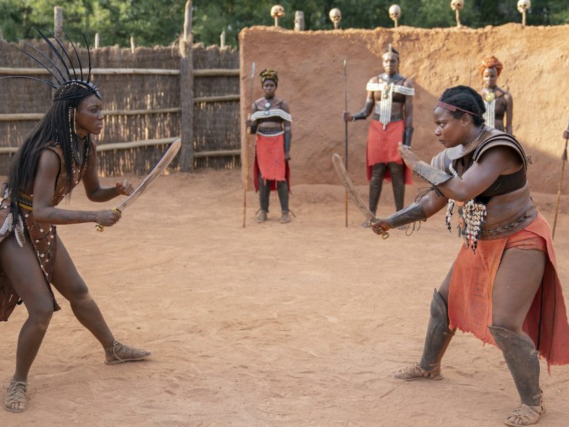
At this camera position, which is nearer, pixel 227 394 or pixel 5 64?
pixel 227 394

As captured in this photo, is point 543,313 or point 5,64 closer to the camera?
point 543,313

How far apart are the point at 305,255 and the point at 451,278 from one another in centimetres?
357

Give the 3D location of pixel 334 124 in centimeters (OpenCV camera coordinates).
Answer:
(71, -127, 1088)

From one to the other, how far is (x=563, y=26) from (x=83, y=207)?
267 inches

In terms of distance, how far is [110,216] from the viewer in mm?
3692

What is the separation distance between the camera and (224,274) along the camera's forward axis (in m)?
6.65

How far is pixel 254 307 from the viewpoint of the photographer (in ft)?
18.4

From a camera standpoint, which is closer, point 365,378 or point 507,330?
point 507,330

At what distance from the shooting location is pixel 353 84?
10816 mm

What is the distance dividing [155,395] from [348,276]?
292 centimetres

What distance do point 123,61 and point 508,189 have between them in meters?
9.81

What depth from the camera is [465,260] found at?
3.84 metres

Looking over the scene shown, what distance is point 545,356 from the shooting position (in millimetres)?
3818

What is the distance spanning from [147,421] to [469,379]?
1780 millimetres

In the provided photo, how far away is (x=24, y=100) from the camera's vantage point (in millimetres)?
11767

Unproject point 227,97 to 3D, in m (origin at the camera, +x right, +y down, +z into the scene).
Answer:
(-0.99, -2.03, 13.32)

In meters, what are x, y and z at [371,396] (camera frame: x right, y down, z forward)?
(0.46, 0.96, 3.97)

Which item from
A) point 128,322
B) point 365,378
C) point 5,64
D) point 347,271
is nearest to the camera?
point 365,378

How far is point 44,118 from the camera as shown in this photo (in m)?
3.88

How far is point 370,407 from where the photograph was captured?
12.6 feet

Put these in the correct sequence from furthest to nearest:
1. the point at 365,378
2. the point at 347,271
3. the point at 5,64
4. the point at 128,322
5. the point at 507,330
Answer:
1. the point at 5,64
2. the point at 347,271
3. the point at 128,322
4. the point at 365,378
5. the point at 507,330

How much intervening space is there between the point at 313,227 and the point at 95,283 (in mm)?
3412
